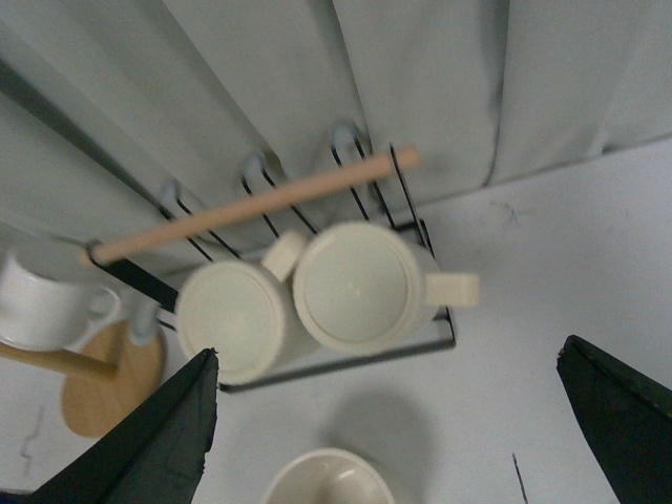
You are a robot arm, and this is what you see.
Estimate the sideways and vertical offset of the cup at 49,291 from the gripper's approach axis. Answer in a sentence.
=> It's 8.9 inches to the left and 4.4 inches down in the gripper's frame.
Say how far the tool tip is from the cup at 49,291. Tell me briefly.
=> Close to 12.3 inches.
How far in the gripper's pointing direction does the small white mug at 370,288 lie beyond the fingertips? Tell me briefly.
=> Still 4.3 inches.
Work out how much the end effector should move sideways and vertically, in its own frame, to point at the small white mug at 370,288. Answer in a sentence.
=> It's 0.4 inches to the right and 2.2 inches down in the gripper's frame.
